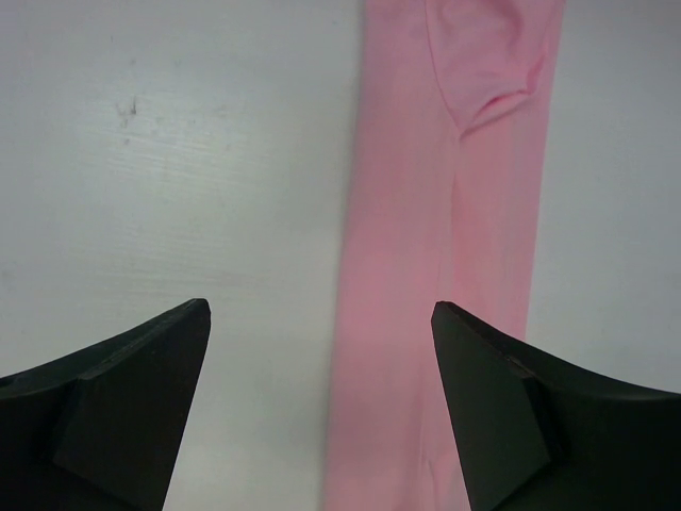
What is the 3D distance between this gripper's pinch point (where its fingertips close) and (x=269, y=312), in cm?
17.4

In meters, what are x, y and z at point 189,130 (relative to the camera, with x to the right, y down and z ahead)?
(-0.106, -0.095, 0.299)

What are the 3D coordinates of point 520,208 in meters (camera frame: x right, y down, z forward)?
(0.159, -0.046, 0.355)

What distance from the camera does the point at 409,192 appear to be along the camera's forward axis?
1.090ft

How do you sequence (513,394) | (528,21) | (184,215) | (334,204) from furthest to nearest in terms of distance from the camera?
1. (528,21)
2. (334,204)
3. (184,215)
4. (513,394)

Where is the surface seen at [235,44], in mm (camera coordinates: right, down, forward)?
(-74, -161, 304)

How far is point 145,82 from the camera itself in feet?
0.96

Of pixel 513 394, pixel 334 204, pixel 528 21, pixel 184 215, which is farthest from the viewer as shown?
pixel 528 21

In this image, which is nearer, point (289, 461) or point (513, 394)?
point (513, 394)

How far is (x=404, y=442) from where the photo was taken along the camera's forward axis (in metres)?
0.34

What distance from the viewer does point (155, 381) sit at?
107mm

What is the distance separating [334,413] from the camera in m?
0.33

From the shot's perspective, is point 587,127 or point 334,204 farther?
point 587,127

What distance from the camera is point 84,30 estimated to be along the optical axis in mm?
283

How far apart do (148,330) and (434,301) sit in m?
0.26

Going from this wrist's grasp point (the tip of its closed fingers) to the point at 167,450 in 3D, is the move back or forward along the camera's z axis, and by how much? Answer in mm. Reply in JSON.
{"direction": "back", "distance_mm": 35}

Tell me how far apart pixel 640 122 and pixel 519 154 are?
131 mm

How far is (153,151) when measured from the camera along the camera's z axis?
29.5cm

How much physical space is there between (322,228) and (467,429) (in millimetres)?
228

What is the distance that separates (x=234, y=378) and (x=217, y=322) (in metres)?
0.04

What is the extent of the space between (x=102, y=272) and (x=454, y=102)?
300mm

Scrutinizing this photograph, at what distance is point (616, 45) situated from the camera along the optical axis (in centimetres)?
37.1

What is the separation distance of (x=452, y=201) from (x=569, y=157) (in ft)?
0.40

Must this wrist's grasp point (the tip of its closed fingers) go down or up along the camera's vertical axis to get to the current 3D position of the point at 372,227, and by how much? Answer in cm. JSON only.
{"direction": "up", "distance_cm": 4.4}

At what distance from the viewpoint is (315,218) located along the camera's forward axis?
12.62 inches

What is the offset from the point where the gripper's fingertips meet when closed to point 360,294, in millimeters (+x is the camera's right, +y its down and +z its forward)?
(24, 8, 176)
